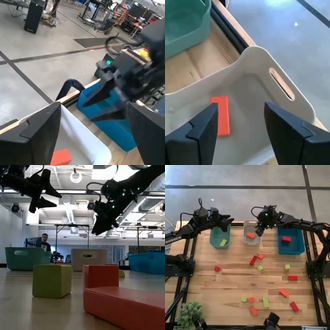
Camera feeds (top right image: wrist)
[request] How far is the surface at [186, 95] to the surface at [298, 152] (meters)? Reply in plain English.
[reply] The surface at [298, 152] lies at a distance from the surface at [186, 95] of about 0.202 meters.
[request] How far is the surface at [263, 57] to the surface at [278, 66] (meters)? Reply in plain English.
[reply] The surface at [278, 66] lies at a distance from the surface at [263, 57] of about 0.028 meters.
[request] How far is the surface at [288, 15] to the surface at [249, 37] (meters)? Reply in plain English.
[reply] The surface at [249, 37] lies at a distance from the surface at [288, 15] of about 1.525 meters.
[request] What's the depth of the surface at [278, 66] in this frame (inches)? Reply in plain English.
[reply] The distance from the camera to the surface at [278, 66] is 8.6 inches.
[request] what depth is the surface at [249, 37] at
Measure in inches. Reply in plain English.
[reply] Looking through the camera, the surface at [249, 37] is about 12.9 inches away.
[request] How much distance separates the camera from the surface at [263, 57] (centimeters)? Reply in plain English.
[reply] The camera sees the surface at [263, 57] at a depth of 23.3 centimeters.
